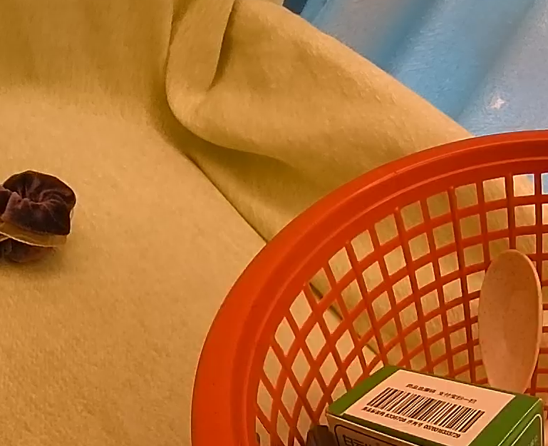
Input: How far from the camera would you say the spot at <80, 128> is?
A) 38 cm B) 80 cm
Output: A)
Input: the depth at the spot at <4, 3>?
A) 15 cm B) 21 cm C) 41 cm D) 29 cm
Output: C)
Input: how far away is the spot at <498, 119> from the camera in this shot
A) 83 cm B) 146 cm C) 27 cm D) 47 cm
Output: D)
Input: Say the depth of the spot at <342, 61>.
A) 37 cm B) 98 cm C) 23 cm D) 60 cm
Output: A)
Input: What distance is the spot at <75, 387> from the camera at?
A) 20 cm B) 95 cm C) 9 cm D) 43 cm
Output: A)
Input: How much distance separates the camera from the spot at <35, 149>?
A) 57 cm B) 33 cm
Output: B)
